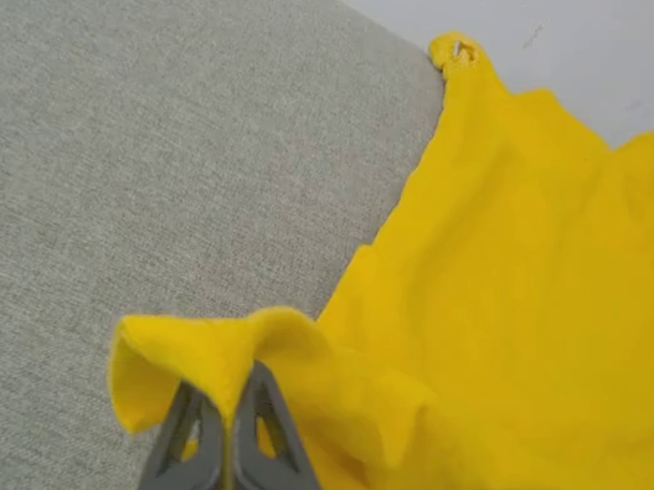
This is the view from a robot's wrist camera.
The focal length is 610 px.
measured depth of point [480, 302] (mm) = 245
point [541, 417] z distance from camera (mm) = 221
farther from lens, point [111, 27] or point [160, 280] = point [111, 27]
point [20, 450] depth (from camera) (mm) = 143
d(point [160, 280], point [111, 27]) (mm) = 127
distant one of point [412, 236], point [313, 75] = point [313, 75]
